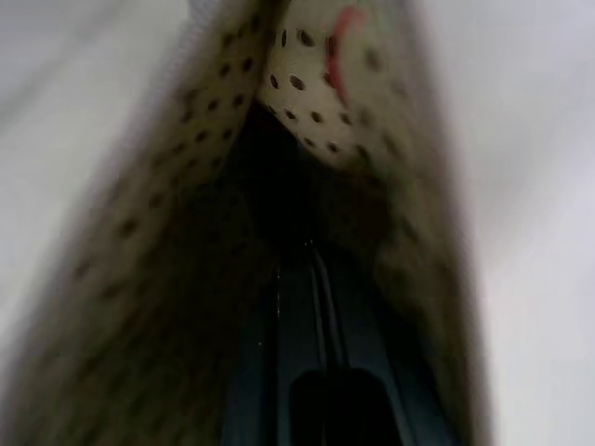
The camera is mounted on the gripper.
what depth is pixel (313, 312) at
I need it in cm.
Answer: Approx. 7 cm
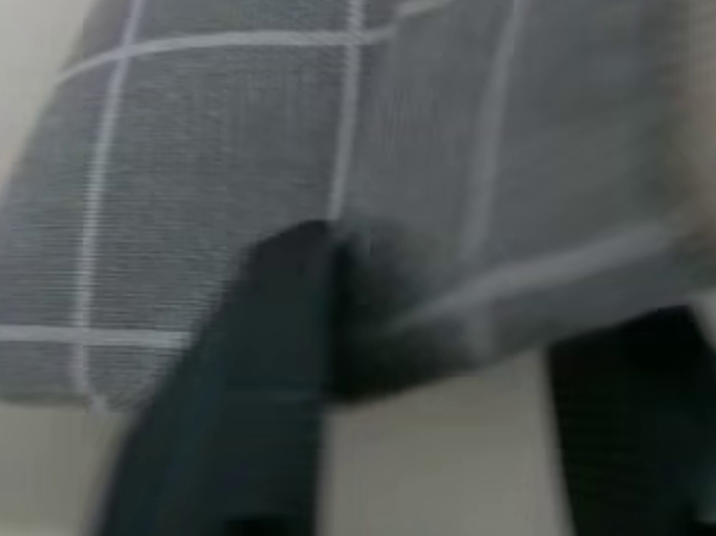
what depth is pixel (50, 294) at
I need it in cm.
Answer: Approx. 12 cm
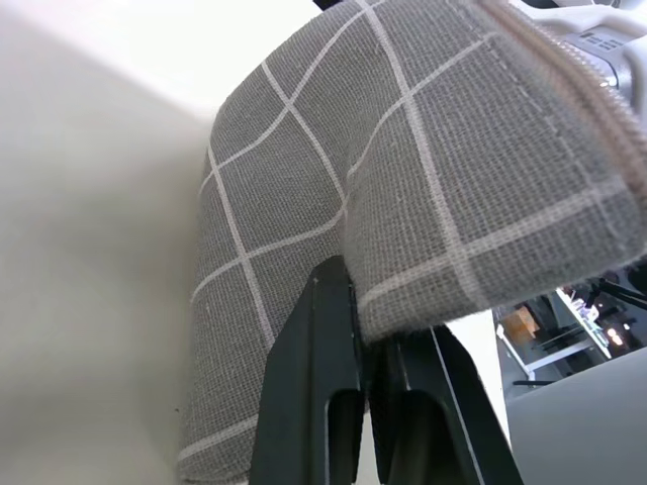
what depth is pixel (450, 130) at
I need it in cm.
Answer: Approx. 7 cm
